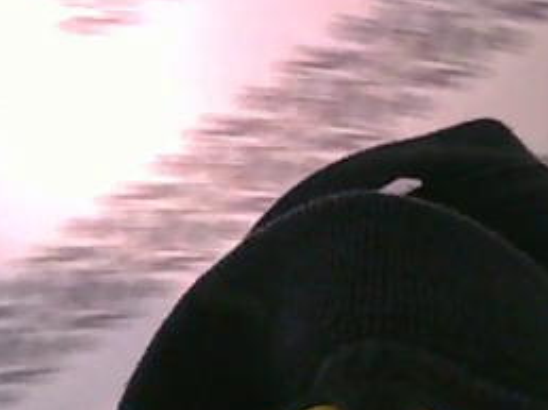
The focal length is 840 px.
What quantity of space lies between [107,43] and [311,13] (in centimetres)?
10.0

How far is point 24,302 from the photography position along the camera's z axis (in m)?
0.489

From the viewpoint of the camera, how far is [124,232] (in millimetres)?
469

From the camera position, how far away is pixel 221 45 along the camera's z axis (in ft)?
1.358

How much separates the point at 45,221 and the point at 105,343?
9.0 cm

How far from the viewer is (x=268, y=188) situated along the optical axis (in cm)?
46.1

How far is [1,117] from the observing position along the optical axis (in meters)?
0.428

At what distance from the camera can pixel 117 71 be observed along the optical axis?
41.8 cm

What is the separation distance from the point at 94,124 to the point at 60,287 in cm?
10.5

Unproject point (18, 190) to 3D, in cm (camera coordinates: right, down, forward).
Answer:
(-13.1, -0.8, 45.0)

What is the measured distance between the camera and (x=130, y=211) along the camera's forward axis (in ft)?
1.515

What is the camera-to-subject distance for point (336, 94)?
1.420ft

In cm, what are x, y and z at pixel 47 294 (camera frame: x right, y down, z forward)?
(-12.5, 4.9, 48.7)

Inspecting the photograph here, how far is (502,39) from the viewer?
42.2 cm

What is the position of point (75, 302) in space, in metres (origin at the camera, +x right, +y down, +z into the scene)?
(-0.111, 0.054, 0.493)
